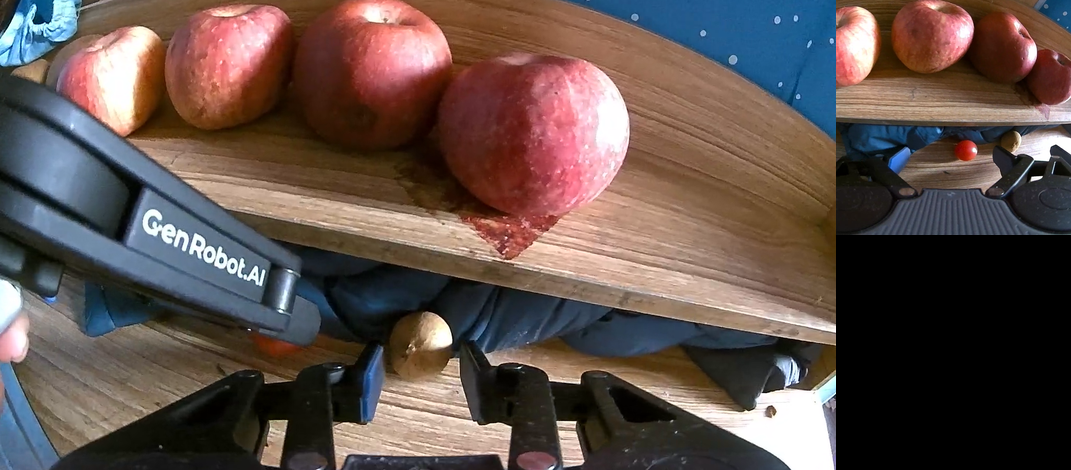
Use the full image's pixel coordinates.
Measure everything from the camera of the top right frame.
1. Along the viewing direction, how far away is the small brown fruit located at (1011,141)?
Somewhere near 17.6 centimetres.
2. Is the width of the cherry tomato located at (966,150) above 6 centimetres? Return a boolean.
False
